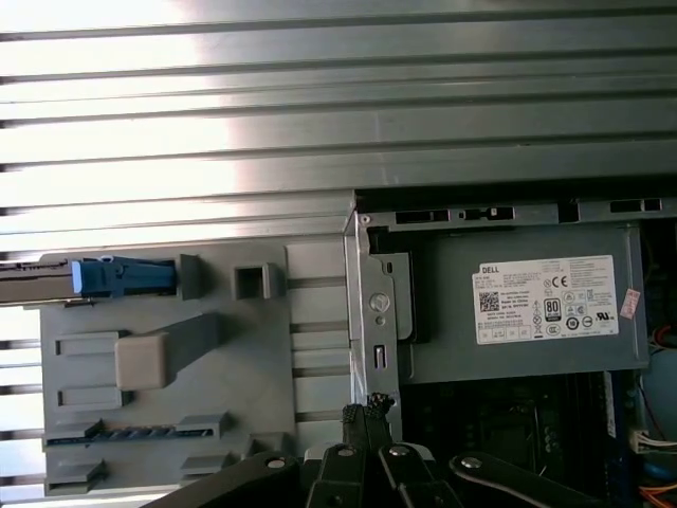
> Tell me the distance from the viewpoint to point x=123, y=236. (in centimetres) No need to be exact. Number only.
37
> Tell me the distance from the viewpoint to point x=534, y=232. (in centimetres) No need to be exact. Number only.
22
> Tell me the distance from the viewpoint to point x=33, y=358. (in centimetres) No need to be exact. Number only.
37
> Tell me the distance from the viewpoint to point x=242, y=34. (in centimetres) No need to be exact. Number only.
38
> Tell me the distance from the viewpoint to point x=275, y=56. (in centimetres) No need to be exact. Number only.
38
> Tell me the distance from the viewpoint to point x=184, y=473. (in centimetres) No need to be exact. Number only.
34
